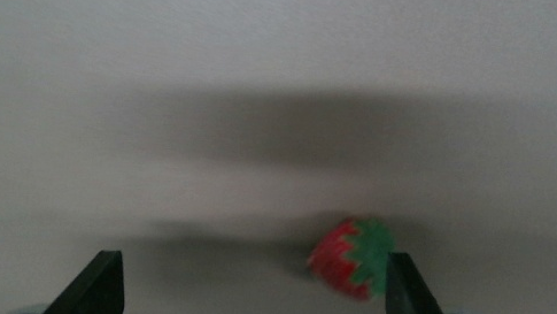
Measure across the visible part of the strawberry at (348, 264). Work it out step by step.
Real size ≈ 3.0 cm
Opposite edges: (343, 292), (358, 218)
Apparent size = √((358 - 343)² + (292 - 218)²) = 76 px
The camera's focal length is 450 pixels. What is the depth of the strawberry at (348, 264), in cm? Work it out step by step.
Distance from the camera = focal length × real size / apparent size = 450 × 3.0 / 76 = 17.8 cm
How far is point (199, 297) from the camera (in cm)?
19.3
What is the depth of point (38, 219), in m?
0.19
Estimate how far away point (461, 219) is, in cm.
18.7
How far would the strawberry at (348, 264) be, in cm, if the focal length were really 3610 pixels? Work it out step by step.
Distance from the camera = focal length × real size / apparent size = 3610 × 3.0 / 76 = 142.5 cm
